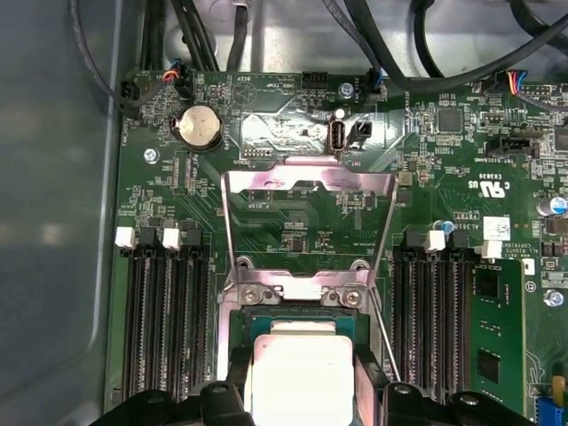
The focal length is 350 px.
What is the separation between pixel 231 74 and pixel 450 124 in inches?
4.40

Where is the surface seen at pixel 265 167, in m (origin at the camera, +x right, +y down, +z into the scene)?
(-0.008, -0.024, 0.171)

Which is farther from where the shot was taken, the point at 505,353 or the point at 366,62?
the point at 366,62

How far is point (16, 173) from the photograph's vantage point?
108 mm

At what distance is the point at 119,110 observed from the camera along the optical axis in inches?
6.61

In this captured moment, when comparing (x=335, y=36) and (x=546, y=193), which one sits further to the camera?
(x=335, y=36)

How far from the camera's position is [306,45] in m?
0.19

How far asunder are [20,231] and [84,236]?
0.124ft

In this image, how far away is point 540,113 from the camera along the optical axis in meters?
0.17

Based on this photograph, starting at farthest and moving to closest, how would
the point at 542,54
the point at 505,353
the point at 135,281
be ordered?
the point at 542,54 → the point at 135,281 → the point at 505,353

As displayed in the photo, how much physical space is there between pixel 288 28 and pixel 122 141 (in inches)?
4.22

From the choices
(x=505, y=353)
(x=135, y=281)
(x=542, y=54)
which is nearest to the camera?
(x=505, y=353)

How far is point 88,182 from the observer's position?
150 mm

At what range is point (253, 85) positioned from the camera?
175 mm

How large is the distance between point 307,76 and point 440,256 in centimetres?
10.7

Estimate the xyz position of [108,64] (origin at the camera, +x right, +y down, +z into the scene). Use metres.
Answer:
(-0.081, -0.071, 0.163)

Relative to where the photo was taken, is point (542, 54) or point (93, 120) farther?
point (542, 54)

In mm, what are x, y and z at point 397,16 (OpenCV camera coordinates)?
(63, -110, 192)

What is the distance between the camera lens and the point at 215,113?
0.17m

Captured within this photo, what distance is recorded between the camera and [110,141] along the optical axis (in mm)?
167

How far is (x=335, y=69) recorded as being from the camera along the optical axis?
189 millimetres

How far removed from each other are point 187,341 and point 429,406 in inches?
4.15

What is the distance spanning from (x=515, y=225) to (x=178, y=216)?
0.16 meters
